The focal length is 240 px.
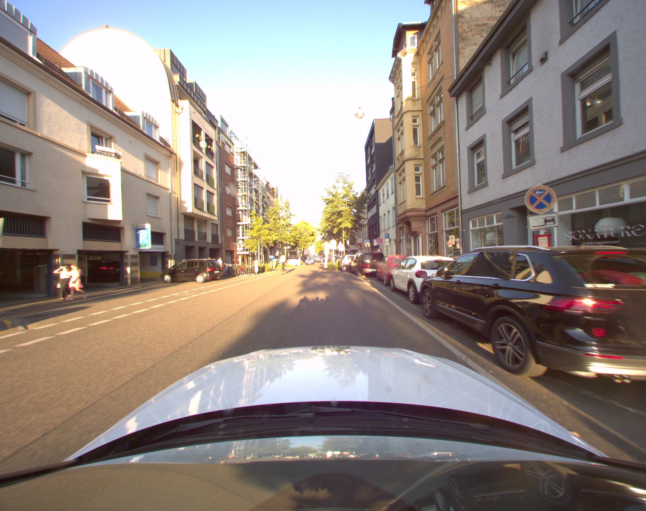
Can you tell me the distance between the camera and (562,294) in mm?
2497

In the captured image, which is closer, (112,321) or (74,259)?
(112,321)

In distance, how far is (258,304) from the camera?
25.3ft

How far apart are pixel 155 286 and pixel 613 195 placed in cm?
2110

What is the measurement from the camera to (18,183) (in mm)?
10507

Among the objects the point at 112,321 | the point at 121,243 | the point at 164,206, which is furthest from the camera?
the point at 164,206

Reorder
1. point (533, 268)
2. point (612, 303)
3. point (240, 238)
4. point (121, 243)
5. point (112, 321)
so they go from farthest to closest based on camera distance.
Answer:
point (240, 238), point (121, 243), point (112, 321), point (533, 268), point (612, 303)

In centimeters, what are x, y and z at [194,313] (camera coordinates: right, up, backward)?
(-381, -169, -693)

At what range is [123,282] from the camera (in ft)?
51.7

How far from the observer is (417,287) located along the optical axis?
7.22 m

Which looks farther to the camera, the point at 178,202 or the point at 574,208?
the point at 178,202

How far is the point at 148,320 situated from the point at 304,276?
12.1 metres

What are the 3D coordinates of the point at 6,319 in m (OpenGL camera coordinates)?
(-10.02, -2.03, -7.54)

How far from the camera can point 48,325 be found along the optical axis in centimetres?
673

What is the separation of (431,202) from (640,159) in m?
10.9

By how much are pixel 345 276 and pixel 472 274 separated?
1302 cm

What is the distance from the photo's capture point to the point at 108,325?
630cm

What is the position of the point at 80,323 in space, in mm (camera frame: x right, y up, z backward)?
(-6878, -1904, -6720)

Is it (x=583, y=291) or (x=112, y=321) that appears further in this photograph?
(x=112, y=321)

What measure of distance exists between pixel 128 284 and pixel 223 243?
14512 millimetres

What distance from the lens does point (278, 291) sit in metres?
10.7

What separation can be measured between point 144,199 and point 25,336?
14.4 meters

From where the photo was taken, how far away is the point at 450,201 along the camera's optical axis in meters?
13.6
